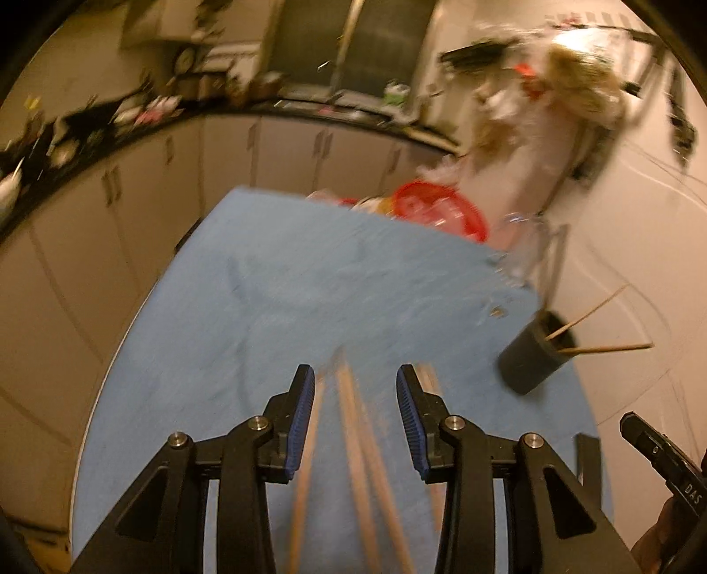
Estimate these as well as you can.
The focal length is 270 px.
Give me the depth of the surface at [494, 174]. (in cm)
89.0 cm
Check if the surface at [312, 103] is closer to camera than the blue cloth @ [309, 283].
No
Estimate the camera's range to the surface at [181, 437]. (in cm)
6.7 cm
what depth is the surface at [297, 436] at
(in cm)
8.2 cm
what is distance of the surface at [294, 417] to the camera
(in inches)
3.4 in
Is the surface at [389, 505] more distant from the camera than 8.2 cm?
Yes
